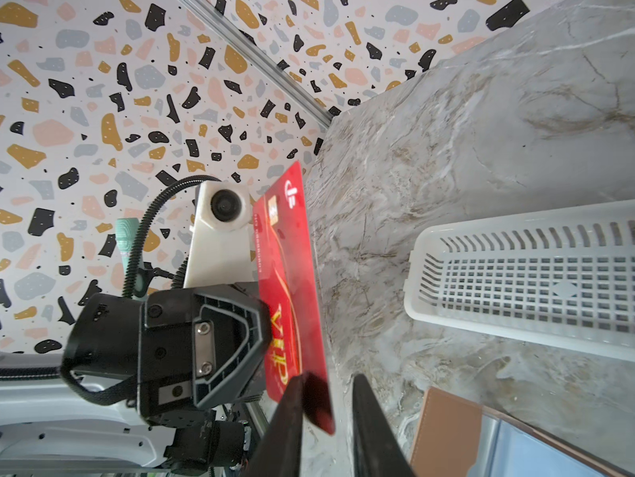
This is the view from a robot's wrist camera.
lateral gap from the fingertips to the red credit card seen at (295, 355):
left by 13 millimeters
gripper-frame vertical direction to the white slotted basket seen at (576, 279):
down
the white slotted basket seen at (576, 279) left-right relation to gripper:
right
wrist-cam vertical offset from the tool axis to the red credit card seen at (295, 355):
up by 5 millimeters
